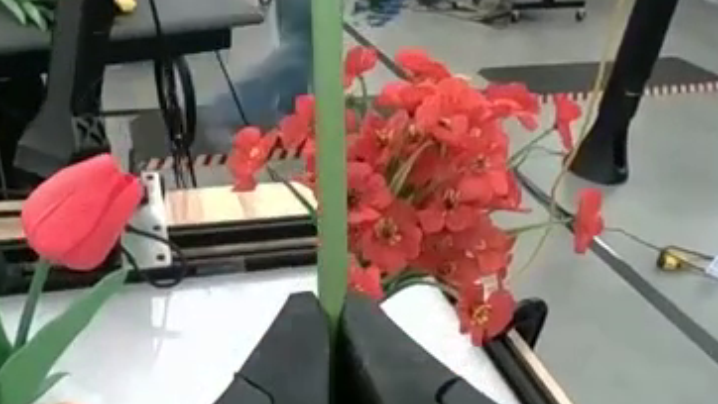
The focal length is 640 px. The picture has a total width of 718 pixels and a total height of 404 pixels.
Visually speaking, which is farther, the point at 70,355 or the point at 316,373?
the point at 70,355

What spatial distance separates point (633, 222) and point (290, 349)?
2738 millimetres

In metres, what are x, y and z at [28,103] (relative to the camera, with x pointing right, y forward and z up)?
(-0.455, 0.828, 0.136)

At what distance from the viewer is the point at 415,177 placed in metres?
0.323

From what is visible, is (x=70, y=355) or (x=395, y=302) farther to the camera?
(x=395, y=302)

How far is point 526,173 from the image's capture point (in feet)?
9.464

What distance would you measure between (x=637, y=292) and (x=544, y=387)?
1.819 m

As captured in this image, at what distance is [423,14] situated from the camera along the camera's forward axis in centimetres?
468.7

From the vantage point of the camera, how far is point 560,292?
2.179 m

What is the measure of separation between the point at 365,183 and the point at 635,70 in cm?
259.3

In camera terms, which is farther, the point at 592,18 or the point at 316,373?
the point at 592,18

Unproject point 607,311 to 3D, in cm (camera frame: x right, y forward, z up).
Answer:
(77.0, 213.4, -34.8)

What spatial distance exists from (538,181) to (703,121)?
4.217 feet

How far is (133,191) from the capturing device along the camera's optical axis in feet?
0.759

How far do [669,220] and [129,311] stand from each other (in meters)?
2.497

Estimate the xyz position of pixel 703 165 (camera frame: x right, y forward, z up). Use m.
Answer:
(1.522, 3.110, 0.163)

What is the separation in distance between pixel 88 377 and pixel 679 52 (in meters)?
4.758

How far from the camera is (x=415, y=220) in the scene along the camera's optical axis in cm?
32.6

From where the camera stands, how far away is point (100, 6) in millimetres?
515

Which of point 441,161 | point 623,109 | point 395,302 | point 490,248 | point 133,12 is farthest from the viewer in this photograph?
point 623,109

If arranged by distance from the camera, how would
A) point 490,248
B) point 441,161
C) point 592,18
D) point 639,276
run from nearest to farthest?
point 441,161 < point 490,248 < point 639,276 < point 592,18

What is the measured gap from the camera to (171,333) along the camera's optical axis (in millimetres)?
585

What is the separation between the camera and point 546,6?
4.966m
